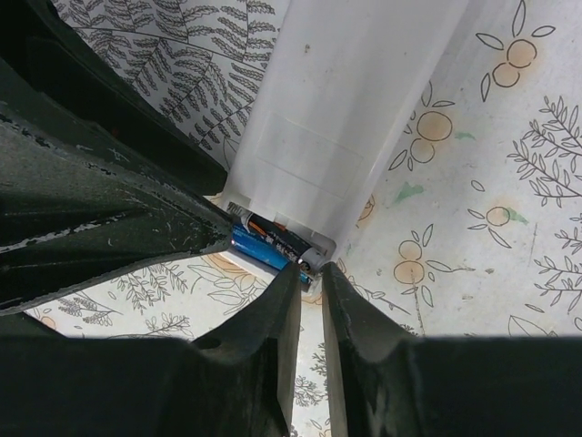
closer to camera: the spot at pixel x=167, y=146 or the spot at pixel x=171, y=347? spot at pixel x=171, y=347
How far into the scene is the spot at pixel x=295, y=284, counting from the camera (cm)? 12.4
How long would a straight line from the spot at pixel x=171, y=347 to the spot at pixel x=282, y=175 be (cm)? 11.9
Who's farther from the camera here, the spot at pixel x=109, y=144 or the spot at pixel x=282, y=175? spot at pixel x=282, y=175
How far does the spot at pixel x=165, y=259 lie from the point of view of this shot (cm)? 14.2
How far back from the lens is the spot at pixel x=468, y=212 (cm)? 15.1
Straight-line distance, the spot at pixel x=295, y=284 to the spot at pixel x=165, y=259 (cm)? 4.9
